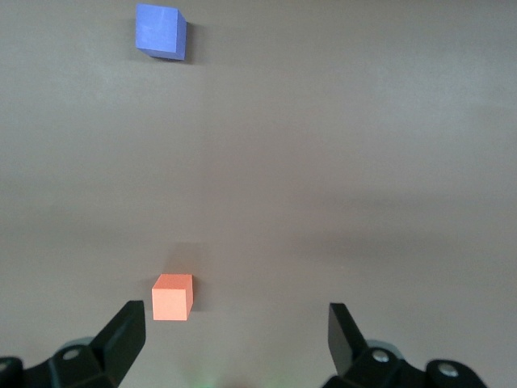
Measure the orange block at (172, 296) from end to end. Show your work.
Physical size ≈ 8.1 cm
Edge pixels: (172, 274), (172, 319)
Size in pixels = 319 - 274 = 45 px
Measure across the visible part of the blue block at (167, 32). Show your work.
Physical size ≈ 7.6 cm
Edge pixels: (135, 29), (186, 34)
Size in pixels = sqrt((186 - 135)^2 + (34 - 29)^2) = 51 px
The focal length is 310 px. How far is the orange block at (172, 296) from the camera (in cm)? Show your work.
Distance from the camera = focal length * physical size / size in pixels = 310 * 8.1 / 45 = 55.8 cm
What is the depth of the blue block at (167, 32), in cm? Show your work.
Distance from the camera = focal length * physical size / size in pixels = 310 * 7.6 / 51 = 46.2 cm
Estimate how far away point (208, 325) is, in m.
0.630
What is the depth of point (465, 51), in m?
0.527
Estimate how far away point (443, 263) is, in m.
0.613
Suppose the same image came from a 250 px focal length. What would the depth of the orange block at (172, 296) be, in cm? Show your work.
Distance from the camera = focal length * physical size / size in pixels = 250 * 8.1 / 45 = 45.0 cm
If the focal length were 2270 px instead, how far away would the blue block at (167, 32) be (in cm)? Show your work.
Distance from the camera = focal length * physical size / size in pixels = 2270 * 7.6 / 51 = 338.3 cm
